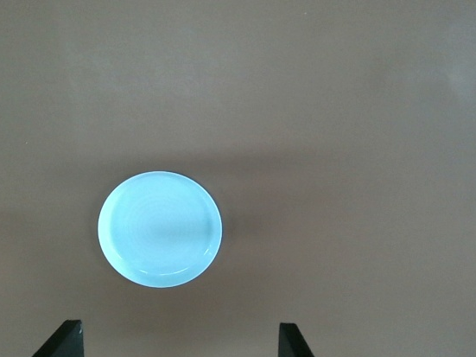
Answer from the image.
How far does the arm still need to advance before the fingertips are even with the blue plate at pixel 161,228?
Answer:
35.7 centimetres
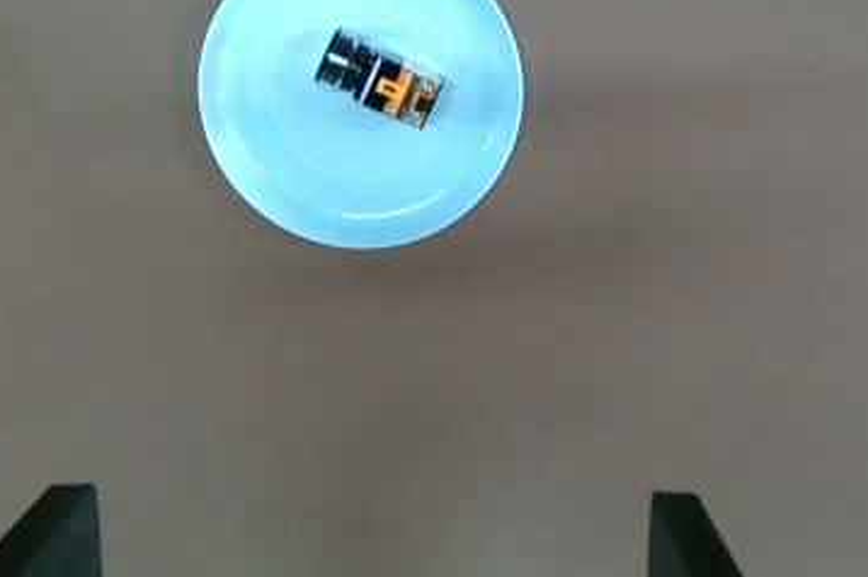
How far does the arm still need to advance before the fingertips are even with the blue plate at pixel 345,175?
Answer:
40.8 centimetres
